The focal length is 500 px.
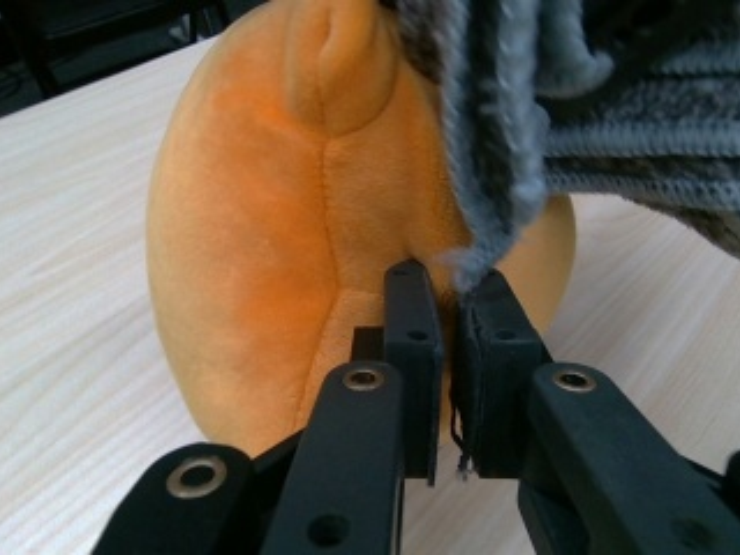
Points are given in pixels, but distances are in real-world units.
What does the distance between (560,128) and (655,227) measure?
0.176m

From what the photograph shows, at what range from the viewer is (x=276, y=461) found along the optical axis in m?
0.067

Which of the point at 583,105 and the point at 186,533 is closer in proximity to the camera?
the point at 186,533

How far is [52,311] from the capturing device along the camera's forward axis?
23.3 centimetres

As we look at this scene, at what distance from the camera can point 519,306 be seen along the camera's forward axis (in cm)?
8.6

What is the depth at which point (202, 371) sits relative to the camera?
11.8 cm

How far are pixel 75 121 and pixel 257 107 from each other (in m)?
0.311

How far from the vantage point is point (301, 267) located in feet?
0.337

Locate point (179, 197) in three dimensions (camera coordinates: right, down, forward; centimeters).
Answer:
(-3.8, -1.6, 10.3)

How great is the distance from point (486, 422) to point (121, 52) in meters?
1.988

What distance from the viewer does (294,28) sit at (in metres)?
0.103

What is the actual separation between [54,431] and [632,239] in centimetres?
26.1

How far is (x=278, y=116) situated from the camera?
0.110 meters

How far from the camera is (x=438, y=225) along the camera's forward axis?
98 mm

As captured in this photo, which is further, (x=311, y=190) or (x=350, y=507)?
(x=311, y=190)

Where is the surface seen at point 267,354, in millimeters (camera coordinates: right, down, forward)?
(-22, 17, 109)

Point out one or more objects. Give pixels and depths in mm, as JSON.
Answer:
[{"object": "fuzzy grey sock", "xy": [650, 128], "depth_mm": 91}, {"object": "orange soft toy", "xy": [280, 232], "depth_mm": 100}]

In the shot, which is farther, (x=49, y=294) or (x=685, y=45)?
(x=49, y=294)
